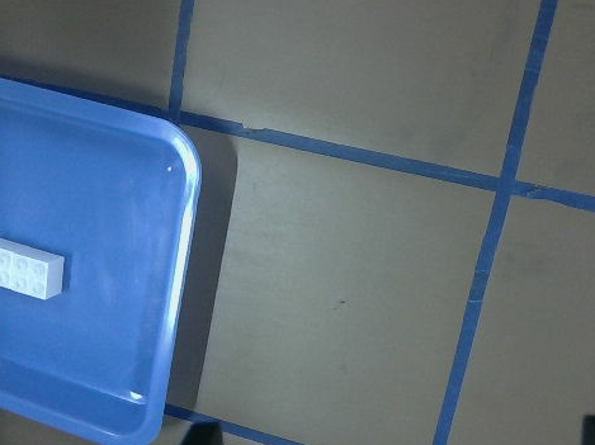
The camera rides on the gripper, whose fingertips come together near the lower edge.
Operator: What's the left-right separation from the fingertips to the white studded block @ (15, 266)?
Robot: Just about 28.2 centimeters to the left.
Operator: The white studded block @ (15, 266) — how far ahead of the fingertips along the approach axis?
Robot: Approximately 30.7 centimeters.
